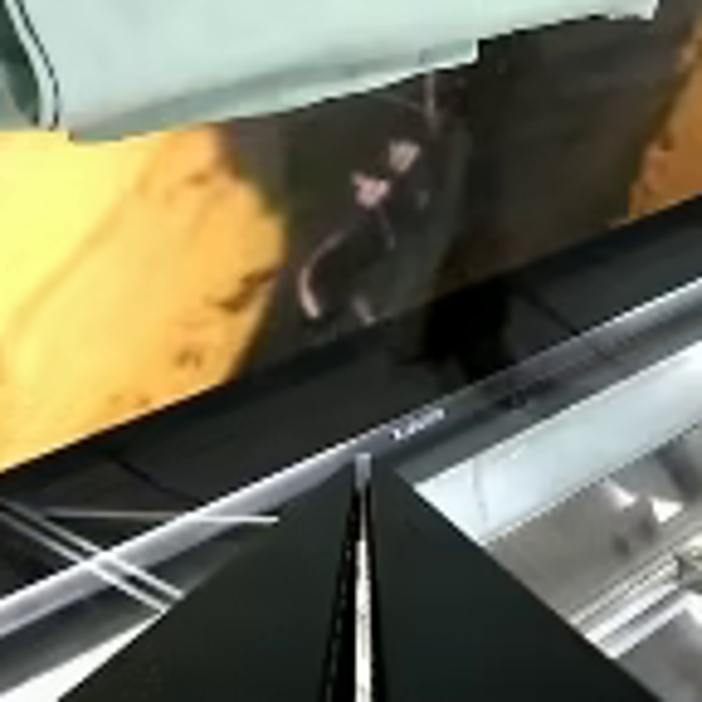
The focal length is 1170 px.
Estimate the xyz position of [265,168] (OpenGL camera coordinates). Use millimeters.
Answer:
(-32, 70, -445)

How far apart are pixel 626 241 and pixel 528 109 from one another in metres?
0.094

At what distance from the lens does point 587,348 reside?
0.565 metres

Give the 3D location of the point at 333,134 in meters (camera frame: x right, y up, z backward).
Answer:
(-0.007, 0.086, -0.460)

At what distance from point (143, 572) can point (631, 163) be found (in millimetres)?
300

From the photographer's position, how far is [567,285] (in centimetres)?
55.5

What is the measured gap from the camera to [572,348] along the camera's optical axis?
56.0 centimetres

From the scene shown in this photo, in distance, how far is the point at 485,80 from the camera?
504 millimetres

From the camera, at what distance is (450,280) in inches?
19.95

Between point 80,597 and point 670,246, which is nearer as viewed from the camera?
point 80,597

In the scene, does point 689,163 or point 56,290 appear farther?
point 689,163

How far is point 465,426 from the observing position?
521mm

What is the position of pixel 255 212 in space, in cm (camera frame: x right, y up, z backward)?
(-3.6, 5.3, -44.5)

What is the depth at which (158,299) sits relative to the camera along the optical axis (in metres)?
0.426

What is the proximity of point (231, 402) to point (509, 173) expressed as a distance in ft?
0.539

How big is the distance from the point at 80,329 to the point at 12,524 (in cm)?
7.3

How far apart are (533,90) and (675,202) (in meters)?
0.114

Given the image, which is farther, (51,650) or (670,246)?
(670,246)

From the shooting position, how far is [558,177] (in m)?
0.534

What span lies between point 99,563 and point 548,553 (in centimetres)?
21.2

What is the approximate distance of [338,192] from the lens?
46.5 cm
